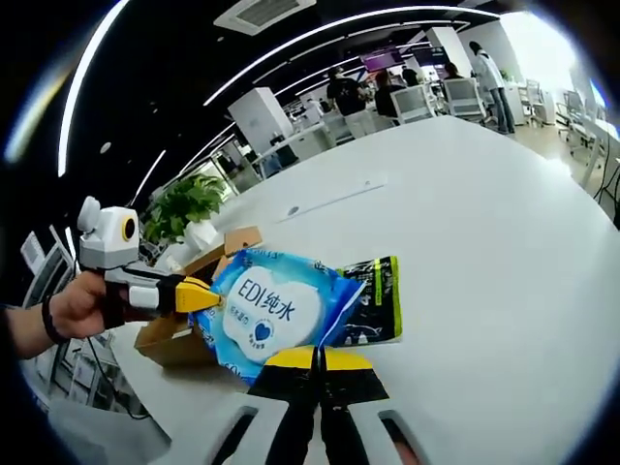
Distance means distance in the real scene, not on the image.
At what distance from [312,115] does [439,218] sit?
18.520 ft

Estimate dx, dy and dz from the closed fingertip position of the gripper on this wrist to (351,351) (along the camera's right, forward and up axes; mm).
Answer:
(24, 72, -54)

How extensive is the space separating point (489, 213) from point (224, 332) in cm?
36.7

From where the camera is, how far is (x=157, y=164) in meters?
3.988

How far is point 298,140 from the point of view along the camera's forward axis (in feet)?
9.497

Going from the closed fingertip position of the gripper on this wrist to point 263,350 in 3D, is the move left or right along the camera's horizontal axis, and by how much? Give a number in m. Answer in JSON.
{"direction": "left", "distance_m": 0.049}

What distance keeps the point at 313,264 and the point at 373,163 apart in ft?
1.700

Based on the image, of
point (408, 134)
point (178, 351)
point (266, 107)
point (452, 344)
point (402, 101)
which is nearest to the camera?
point (452, 344)

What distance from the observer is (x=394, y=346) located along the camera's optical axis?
0.592ft

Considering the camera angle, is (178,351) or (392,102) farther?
(392,102)

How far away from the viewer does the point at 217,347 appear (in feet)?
0.483

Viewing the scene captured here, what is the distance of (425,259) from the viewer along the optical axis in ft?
0.782

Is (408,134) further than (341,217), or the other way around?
(408,134)

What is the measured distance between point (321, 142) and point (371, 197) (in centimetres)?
298.8

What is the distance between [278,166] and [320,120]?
1802 millimetres

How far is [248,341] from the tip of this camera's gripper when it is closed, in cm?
6.5

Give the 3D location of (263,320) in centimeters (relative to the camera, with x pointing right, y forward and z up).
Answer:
(-4.0, 14.1, -5.2)

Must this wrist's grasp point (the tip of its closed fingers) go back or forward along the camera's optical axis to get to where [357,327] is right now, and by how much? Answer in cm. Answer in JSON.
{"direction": "forward", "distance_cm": 8.6}

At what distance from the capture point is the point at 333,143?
300.0 cm

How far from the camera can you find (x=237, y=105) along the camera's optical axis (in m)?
4.173

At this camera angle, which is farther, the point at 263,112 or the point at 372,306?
the point at 263,112

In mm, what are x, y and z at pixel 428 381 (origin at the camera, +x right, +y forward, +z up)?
(99, 136, -118)

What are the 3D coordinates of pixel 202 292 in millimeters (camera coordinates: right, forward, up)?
(-114, 177, -42)

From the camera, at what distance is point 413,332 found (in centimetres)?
18.1

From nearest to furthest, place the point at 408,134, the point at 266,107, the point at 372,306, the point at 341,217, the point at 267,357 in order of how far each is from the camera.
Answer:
the point at 267,357 → the point at 372,306 → the point at 341,217 → the point at 408,134 → the point at 266,107

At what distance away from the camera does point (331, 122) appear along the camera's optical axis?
103.68 inches

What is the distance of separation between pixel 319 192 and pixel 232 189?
17.592ft
